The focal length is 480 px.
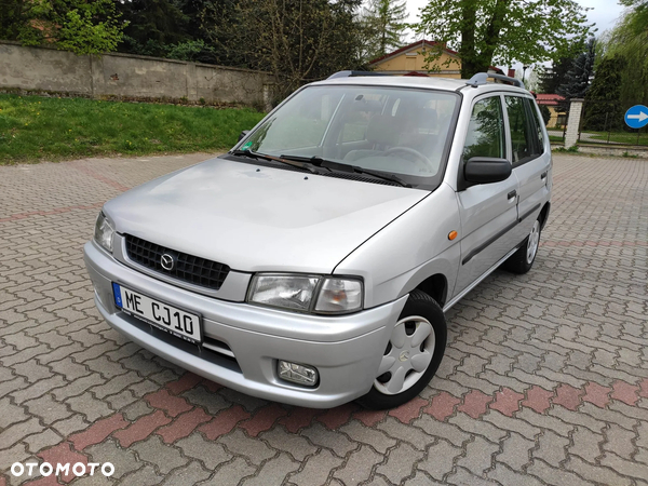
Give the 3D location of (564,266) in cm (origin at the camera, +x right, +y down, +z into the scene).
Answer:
(265, 26, 527)

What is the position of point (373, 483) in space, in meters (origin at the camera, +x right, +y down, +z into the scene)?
(0.22, 1.07, 2.13)

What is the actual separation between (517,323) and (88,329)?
3.22 meters

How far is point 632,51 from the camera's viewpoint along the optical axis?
78.0 ft

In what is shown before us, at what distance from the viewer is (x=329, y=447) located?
7.65ft

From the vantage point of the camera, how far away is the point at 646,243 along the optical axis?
6391 mm

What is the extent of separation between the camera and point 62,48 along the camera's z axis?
14984 mm

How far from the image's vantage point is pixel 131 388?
8.85 feet

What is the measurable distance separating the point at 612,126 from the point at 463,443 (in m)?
25.8

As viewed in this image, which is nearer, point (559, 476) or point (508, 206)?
point (559, 476)

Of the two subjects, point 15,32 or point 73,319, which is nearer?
point 73,319

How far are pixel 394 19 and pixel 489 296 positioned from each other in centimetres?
4299

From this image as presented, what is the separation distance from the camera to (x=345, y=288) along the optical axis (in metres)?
2.06

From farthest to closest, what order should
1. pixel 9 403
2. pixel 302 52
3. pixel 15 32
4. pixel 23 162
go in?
pixel 302 52 > pixel 15 32 > pixel 23 162 > pixel 9 403

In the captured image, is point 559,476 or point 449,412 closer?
point 559,476

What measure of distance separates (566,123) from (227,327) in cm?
2178

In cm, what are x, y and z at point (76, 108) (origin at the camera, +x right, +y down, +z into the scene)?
(-660, -358, 1274)

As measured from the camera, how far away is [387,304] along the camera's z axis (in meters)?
2.21

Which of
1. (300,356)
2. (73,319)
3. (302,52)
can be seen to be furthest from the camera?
(302,52)

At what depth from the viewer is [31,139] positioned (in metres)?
10.6

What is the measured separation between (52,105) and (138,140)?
274 cm

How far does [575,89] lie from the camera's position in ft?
153

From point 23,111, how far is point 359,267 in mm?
12663
